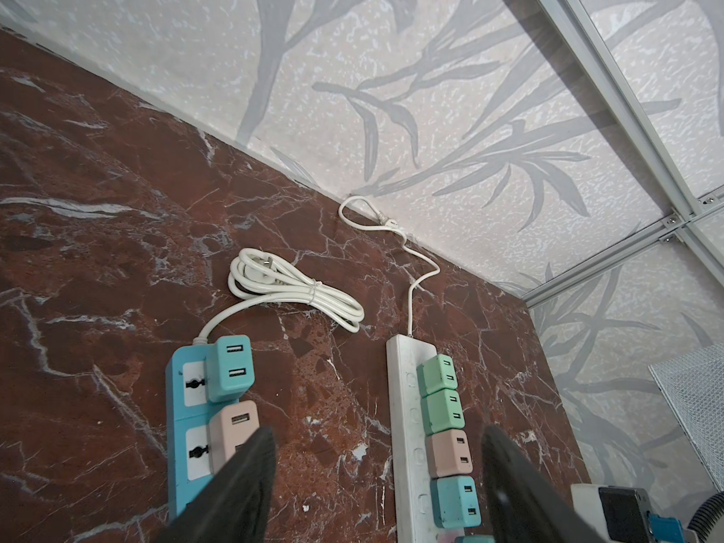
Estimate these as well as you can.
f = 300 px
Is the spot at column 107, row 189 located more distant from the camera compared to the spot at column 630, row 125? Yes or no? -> no
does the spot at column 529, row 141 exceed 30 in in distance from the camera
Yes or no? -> no
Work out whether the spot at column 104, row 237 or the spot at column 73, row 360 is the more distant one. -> the spot at column 104, row 237
